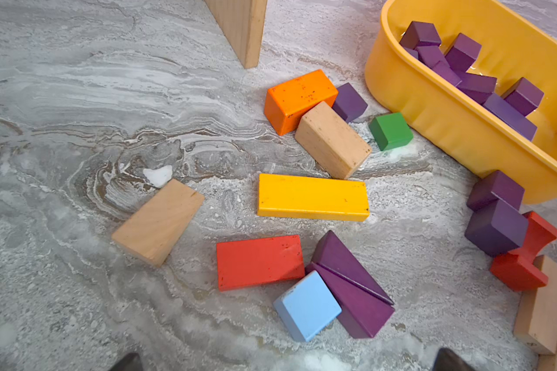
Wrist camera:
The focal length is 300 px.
If you swept your eyes down from the top edge of the picture, which of the light blue block near [306, 306] or the small cube near [390, 129] would you come to first? Return JSON.

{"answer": "the small cube"}

Sweeping across the picture rightward, which of the small cube near [390, 129] or the orange block near [294, 96] gets touched last? Return JSON.

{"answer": "the small cube"}

After mirroring the image horizontally, which of the two has the smaller x coordinate, the orange block near [294, 96] or the small cube near [390, 129]? Return JSON.

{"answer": "the small cube"}

Suppose both were swapped for identical balls at the same spots. Which ball would appear larger, the light blue block near [306, 306] or the small cube near [390, 129]? Return JSON.

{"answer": "the light blue block"}

Suppose you tipped the photo onto its side so its top edge faced right. Which of the light blue block near [306, 306] or the small cube near [390, 129] would sit nearer the left edge? Return JSON.

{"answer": "the light blue block"}

